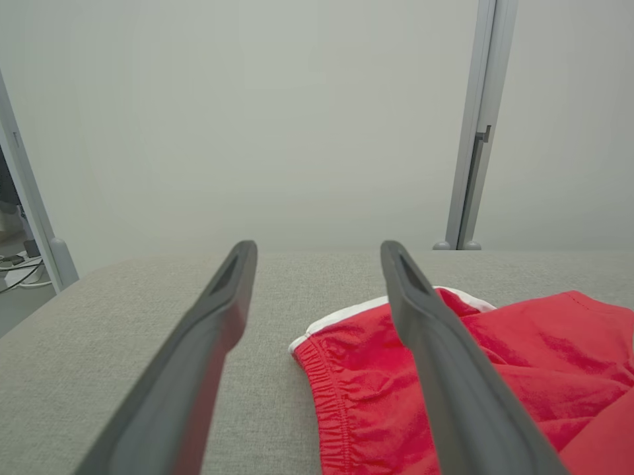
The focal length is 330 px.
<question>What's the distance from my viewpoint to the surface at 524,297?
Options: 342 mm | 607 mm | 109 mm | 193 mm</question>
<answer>342 mm</answer>
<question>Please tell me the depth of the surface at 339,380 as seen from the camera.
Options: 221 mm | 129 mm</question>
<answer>221 mm</answer>
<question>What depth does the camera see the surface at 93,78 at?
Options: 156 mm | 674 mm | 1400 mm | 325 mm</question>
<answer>674 mm</answer>
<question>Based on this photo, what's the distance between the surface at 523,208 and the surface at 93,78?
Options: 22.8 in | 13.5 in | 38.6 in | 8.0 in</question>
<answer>38.6 in</answer>
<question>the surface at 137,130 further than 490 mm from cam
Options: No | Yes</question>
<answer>Yes</answer>
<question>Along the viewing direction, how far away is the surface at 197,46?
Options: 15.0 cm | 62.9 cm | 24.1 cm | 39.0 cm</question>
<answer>62.9 cm</answer>
